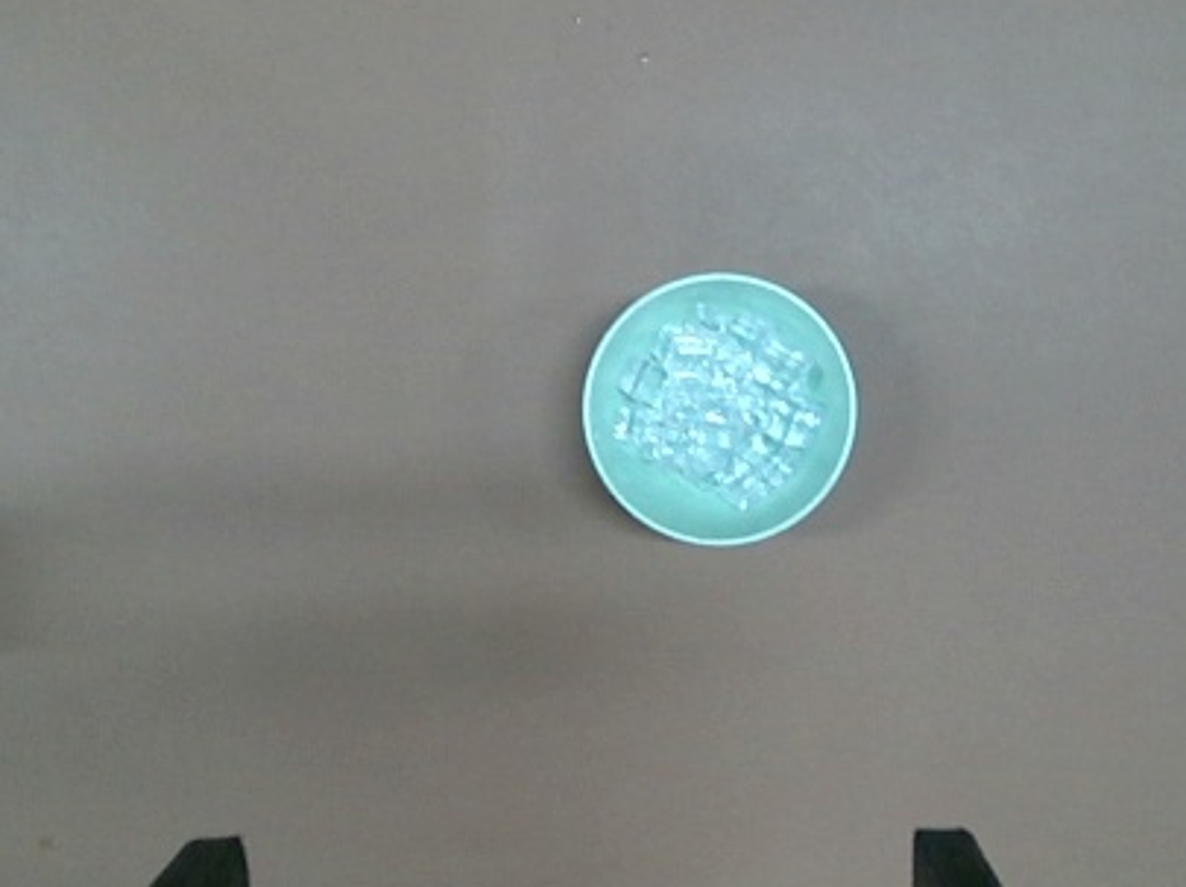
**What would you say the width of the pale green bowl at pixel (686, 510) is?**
13.6 cm

